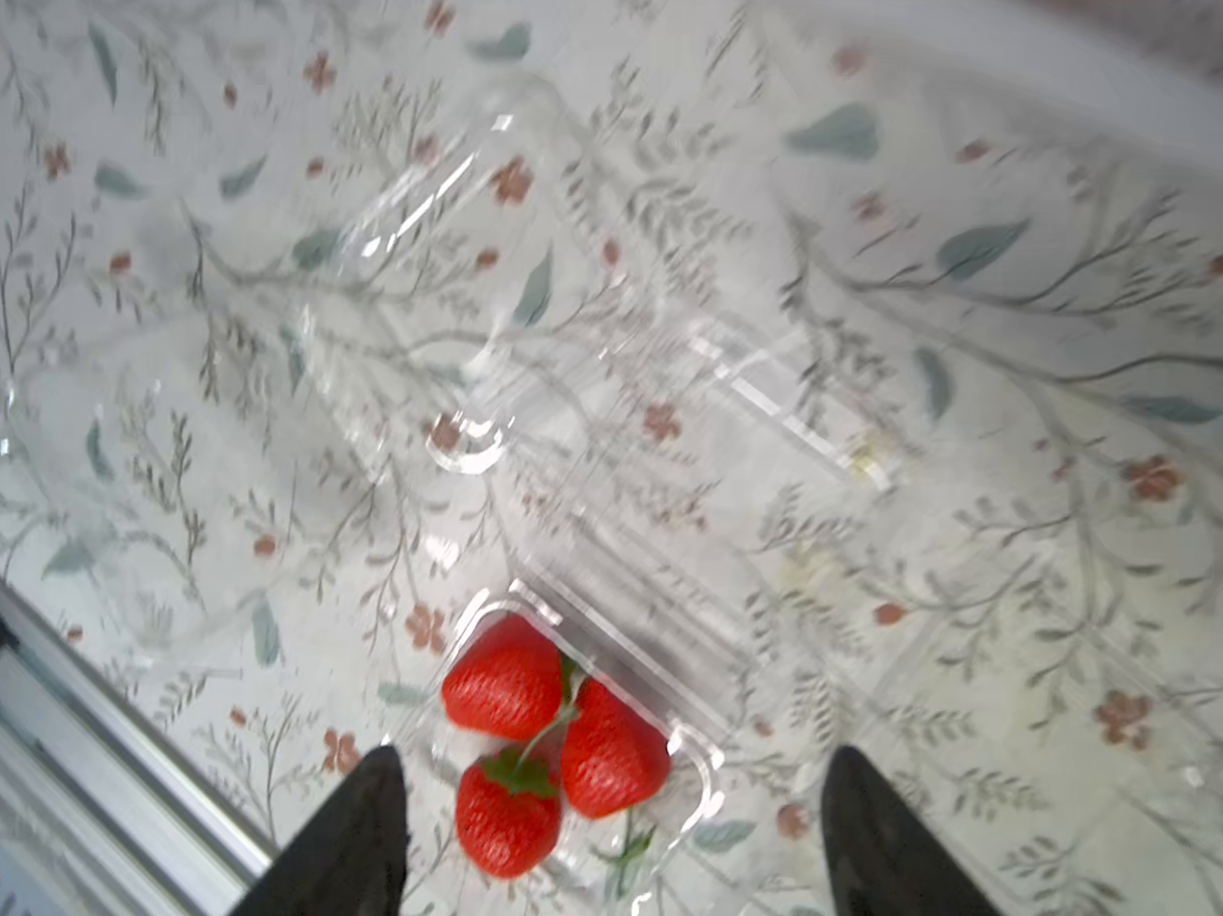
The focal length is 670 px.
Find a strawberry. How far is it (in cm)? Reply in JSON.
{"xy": [613, 744], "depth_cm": 22.3}
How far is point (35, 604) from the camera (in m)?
0.31
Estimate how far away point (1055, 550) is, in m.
0.23
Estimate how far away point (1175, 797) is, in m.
0.22
